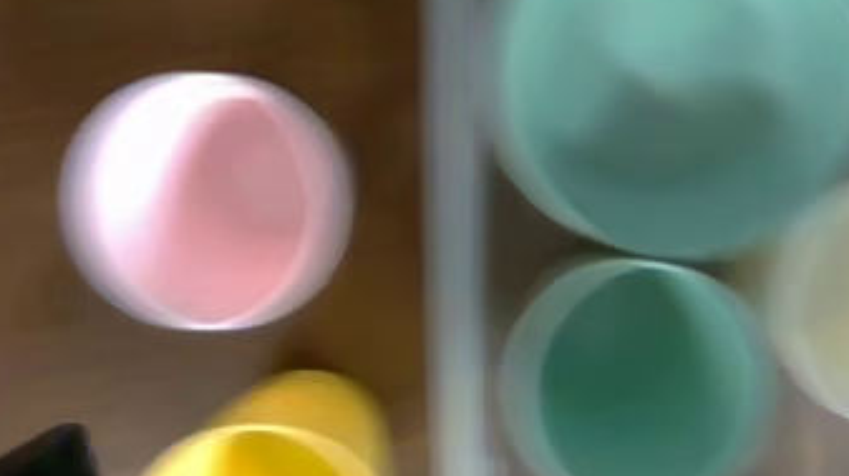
[request] If you rotated this photo by 180 degrees, would the pink plastic cup at pixel (205, 195) be the higher of the two, compared with the green cup at pixel (691, 31)?
[reply] yes
[request] Looking from the bottom of the picture upward, is the green cup at pixel (691, 31) seen later than the pink plastic cup at pixel (205, 195)?
[reply] yes
[request] Slicing the image top to bottom at a point between the green cup at pixel (691, 31) and the pink plastic cup at pixel (205, 195), would the green cup at pixel (691, 31) be in the right or left half?
[reply] right
[request] Suppose another picture is butted against this photo's right edge. Is the green cup at pixel (691, 31) nearer that shared border than the opposite edge?
[reply] yes
